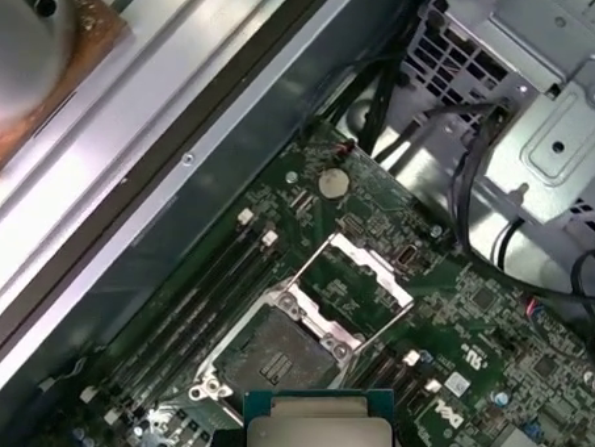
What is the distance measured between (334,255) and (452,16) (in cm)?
15.5

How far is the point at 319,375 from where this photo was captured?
0.328 meters

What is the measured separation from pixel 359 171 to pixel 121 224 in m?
0.191

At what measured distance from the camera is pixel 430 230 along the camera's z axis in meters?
0.342

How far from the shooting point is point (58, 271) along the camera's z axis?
18.9 centimetres

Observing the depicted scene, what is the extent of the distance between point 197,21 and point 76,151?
0.127 metres

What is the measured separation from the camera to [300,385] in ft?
1.075

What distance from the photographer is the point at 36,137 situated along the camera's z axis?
369 mm

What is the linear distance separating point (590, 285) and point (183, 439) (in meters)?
0.289

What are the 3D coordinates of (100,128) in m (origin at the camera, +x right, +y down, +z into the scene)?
(-0.140, -0.068, 0.370)

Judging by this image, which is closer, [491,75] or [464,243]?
[491,75]

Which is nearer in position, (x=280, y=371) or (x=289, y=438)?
(x=289, y=438)

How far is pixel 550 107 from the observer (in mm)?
268

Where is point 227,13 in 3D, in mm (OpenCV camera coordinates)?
(-50, -150, 379)

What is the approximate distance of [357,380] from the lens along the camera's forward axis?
0.329 m

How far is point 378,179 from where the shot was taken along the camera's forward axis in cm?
34.7

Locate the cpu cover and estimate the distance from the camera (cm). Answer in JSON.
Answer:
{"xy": [373, 266], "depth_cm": 33.4}

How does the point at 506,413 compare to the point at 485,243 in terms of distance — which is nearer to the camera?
the point at 506,413
